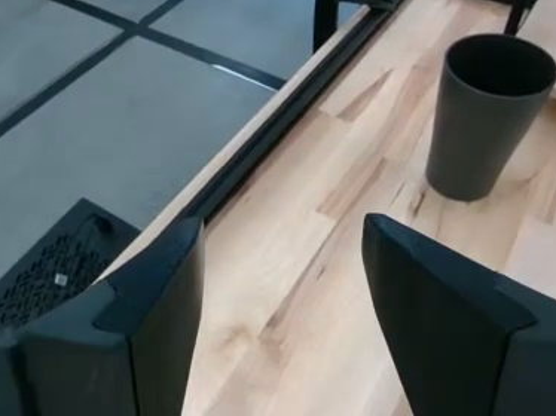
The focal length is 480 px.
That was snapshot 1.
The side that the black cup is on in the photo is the right.
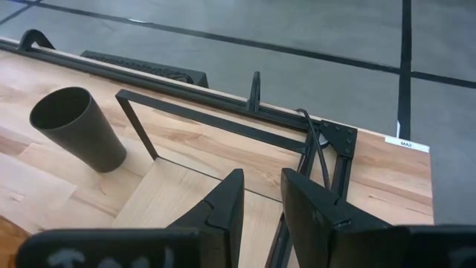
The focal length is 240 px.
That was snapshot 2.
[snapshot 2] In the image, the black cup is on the left.
